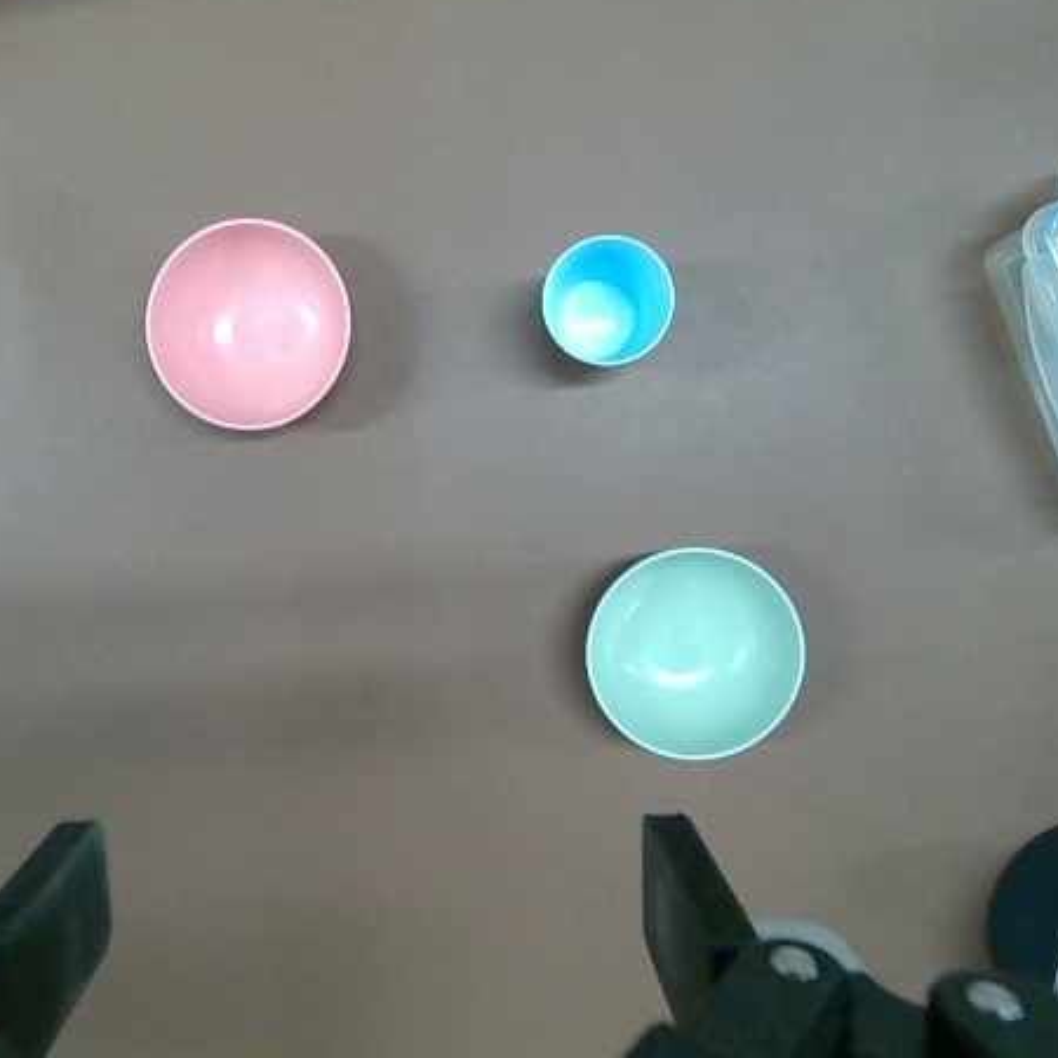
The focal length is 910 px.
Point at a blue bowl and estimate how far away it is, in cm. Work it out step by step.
Pixel: (607, 292)
Edge pixels: (544, 300), (673, 300)
Apparent span = 673 − 544 = 129 px
Actual span ≈ 8.2 cm
Distance = focal length × actual span / apparent span = 910 × 8.2 / 129 = 57.8 cm
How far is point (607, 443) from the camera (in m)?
0.623
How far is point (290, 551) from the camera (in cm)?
64.7
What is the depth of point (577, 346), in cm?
61.4
